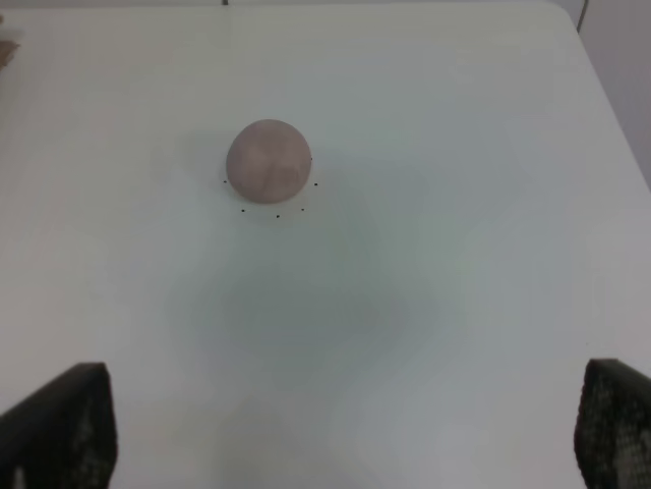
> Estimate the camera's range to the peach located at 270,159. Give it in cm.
45.2 centimetres
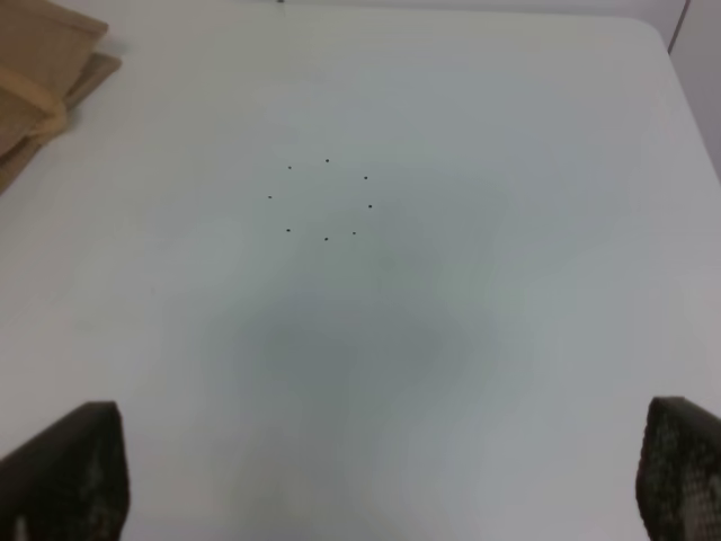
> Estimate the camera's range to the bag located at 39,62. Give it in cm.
56.0 centimetres
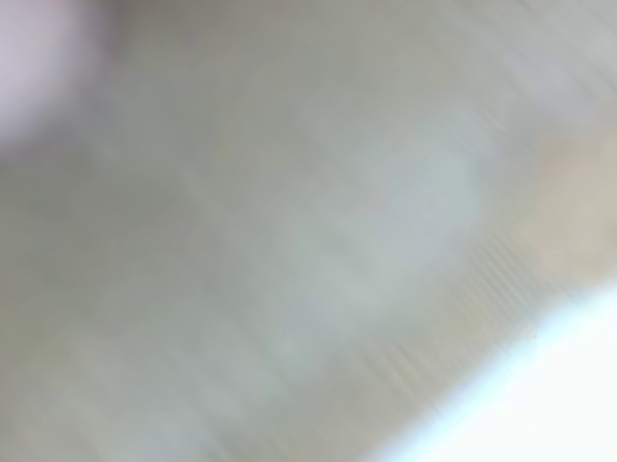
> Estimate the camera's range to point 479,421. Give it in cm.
31.3 centimetres
